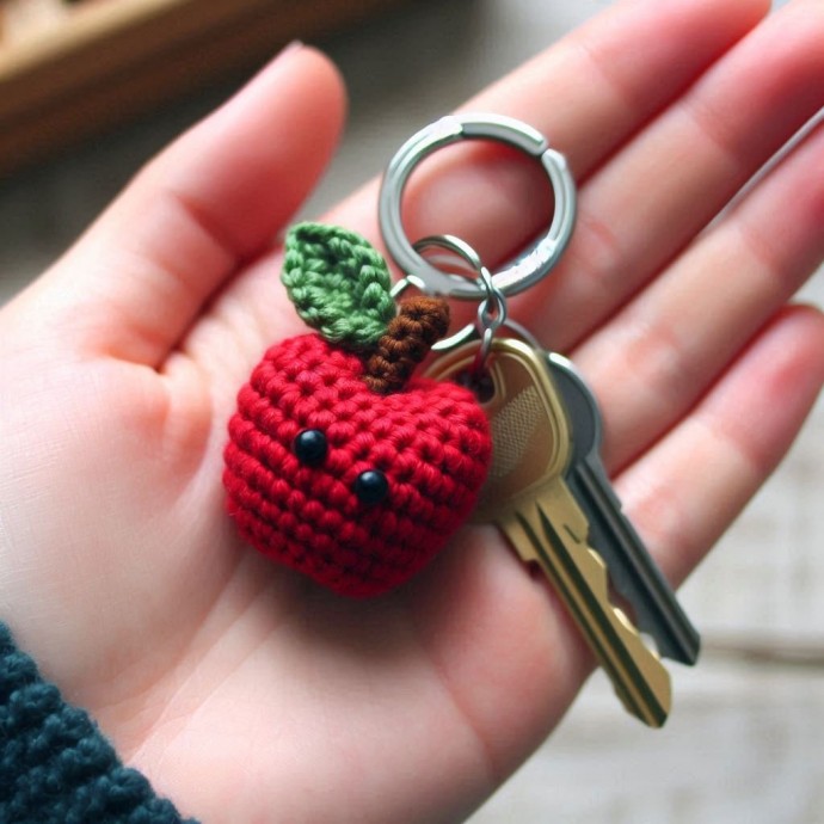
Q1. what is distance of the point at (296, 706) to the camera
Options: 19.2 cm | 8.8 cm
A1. 19.2 cm

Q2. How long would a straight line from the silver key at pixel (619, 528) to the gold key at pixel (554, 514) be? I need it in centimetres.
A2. 0.9 cm

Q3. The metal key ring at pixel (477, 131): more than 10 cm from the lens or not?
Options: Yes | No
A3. Yes

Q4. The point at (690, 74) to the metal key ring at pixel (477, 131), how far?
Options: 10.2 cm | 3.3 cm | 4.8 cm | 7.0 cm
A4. 3.3 cm

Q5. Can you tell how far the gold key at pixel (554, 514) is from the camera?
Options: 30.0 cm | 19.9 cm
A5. 19.9 cm

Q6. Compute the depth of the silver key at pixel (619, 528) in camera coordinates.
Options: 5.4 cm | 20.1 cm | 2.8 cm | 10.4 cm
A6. 20.1 cm

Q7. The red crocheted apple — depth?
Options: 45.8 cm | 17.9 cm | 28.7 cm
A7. 17.9 cm

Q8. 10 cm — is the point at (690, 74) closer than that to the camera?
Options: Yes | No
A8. No

